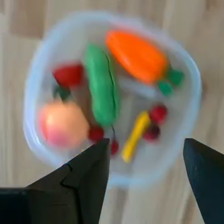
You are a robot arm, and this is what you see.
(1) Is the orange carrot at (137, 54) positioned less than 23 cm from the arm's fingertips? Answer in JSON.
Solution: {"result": true}
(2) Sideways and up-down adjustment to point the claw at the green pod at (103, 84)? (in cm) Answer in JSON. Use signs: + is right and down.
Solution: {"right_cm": -4.0, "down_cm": -1.4}
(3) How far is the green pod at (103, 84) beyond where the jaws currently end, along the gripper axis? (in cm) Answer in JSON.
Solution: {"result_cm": 10.6}
